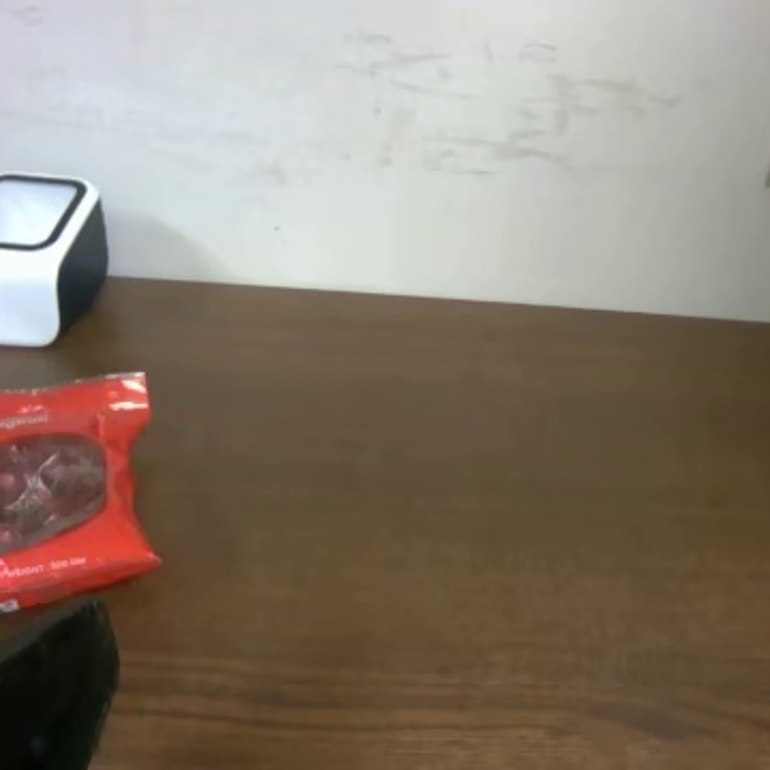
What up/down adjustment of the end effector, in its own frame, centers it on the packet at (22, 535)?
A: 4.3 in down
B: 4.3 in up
A
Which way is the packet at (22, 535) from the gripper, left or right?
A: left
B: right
A
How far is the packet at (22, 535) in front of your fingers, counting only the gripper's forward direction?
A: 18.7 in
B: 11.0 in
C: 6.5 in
C
